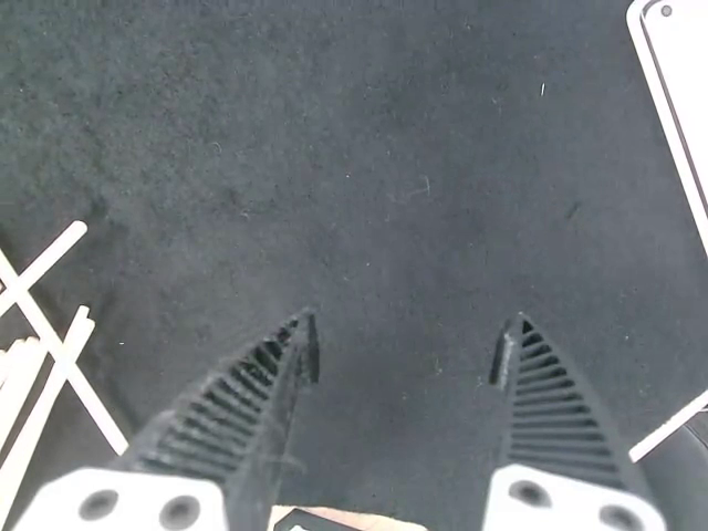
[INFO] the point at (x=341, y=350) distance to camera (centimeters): 23
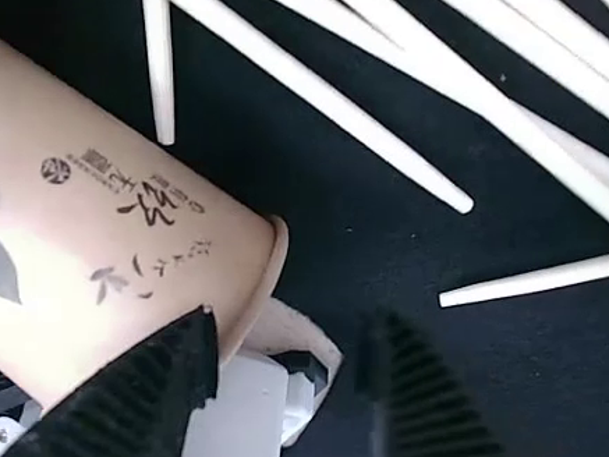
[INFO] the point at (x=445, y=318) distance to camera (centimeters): 20
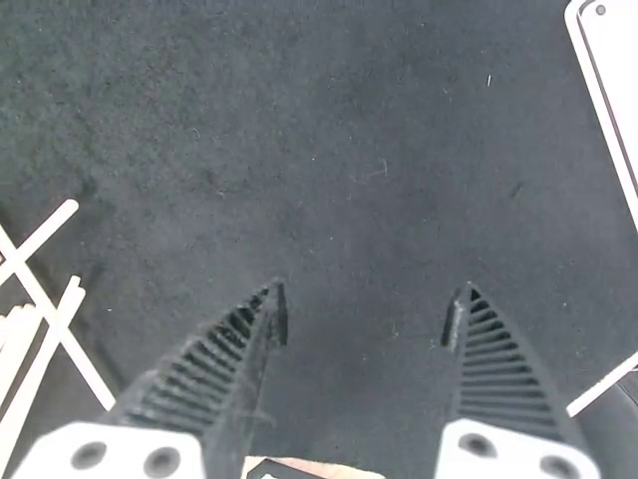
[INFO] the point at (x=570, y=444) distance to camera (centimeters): 8
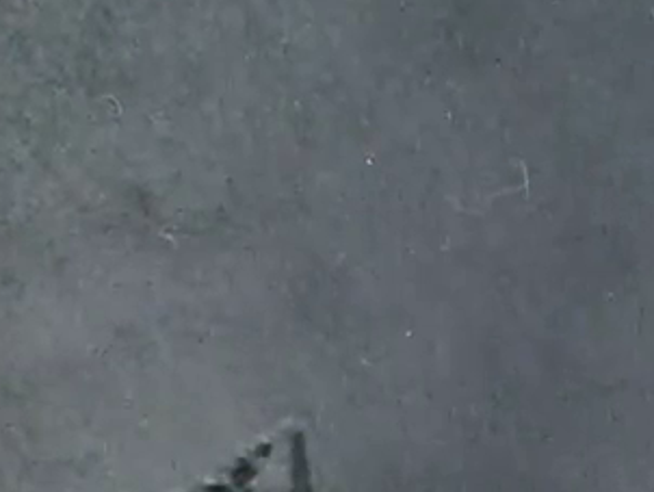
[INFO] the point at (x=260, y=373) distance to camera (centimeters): 22
